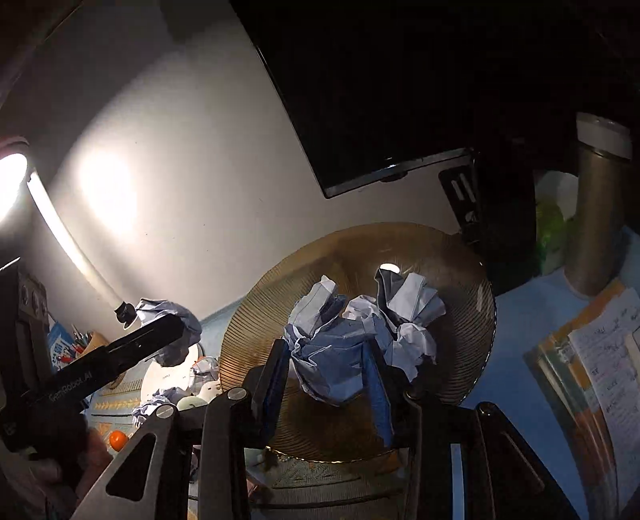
Distance from the surface at (254, 314) to the surface at (435, 179)?
[A] 29.5 cm [B] 42.5 cm

[A]

For this image, determine the depth of the surface at (254, 314).
[A] 284.0 cm [B] 133.2 cm [C] 62.5 cm [D] 29.3 cm

[D]

Tell me how far into the scene the surface at (259, 428) sits, measured from the camera.
[A] 6.7 cm [B] 4.4 cm [C] 2.9 cm [D] 10.0 cm

[A]

Along the viewing direction, how far away is the surface at (326, 368)?
[A] 12.2 cm [B] 23.4 cm [C] 6.4 cm [D] 3.3 cm

[A]

Camera-wise, the surface at (458, 309) or the surface at (266, 293), which is closer?
[A] the surface at (266, 293) [B] the surface at (458, 309)

[B]

